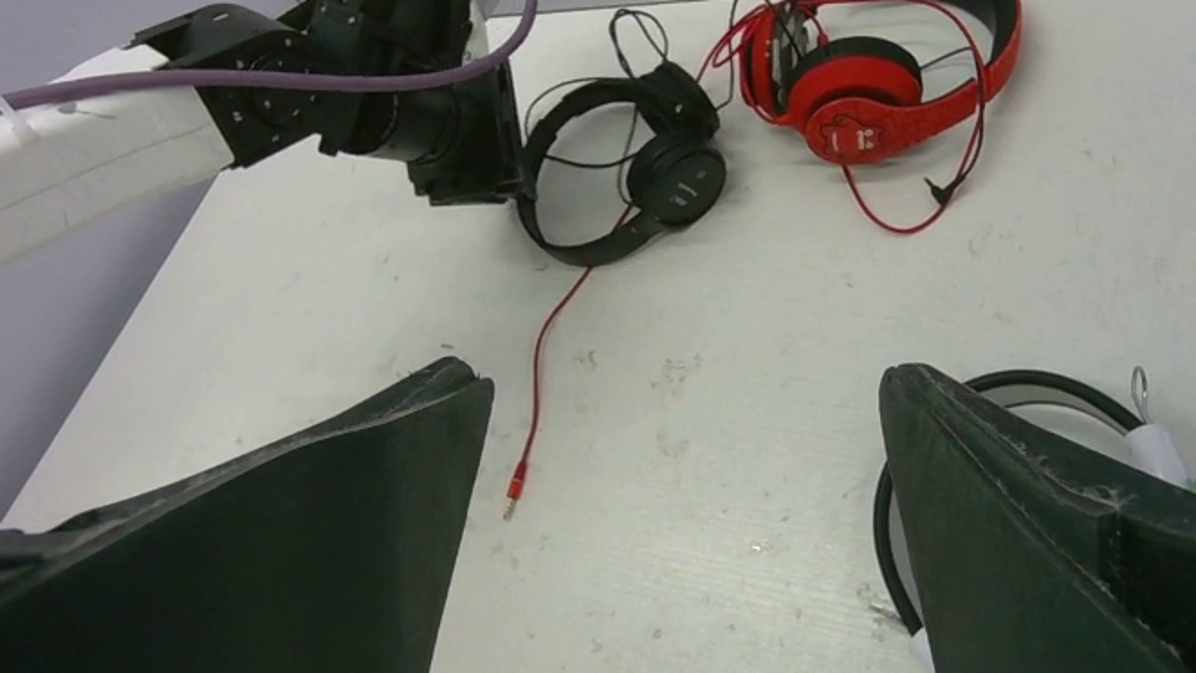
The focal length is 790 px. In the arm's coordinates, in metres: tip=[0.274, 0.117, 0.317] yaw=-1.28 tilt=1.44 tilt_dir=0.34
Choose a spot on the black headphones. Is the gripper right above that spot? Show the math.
Black headphones: at (677, 170)
Spot straight below the gripper: (899, 618)
Gap right in the picture ≈ -0.105 m
Gap up in the picture ≈ 0.282 m
Picture right, in the arm's axes = (cos(yaw), sin(yaw)) = (cos(-1.28), sin(-1.28)) = (0.287, -0.958)
Picture up, in the arm's axes = (-sin(yaw), cos(yaw)) = (0.958, 0.287)
Move = gap right × picture right + gap up × picture up = -0.105 × (0.287, -0.958) + 0.282 × (0.958, 0.287) = (0.240, 0.182) m
Goal = tip + move = (0.274, 0.117) + (0.240, 0.182) = (0.514, 0.299) m
Length of the move = √(0.240² + 0.182²) = 0.301 m
Lined up (within 0.02 m)? 0.301 ≥ 0.02, so no
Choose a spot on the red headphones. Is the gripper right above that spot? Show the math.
Red headphones: at (837, 89)
Spot straight below the gripper: (899, 618)
Gap right in the picture ≈ 0.012 m (measured parallel to the ground, though from here the point appears left of the landing spot)
Gap up in the picture ≈ 0.298 m
Picture right, in the arm's axes = (cos(yaw), sin(yaw)) = (cos(-1.28), sin(-1.28)) = (0.287, -0.958)
Picture up, in the arm's axes = (-sin(yaw), cos(yaw)) = (0.958, 0.287)
Move = gap right × picture right + gap up × picture up = 0.012 × (0.287, -0.958) + 0.298 × (0.958, 0.287) = (0.289, 0.074) m
Goal = tip + move = (0.274, 0.117) + (0.289, 0.074) = (0.563, 0.191) m
Length of the move = √(0.289² + 0.074²) = 0.298 m
Lined up (within 0.02 m)? 0.298 ≥ 0.02, so no
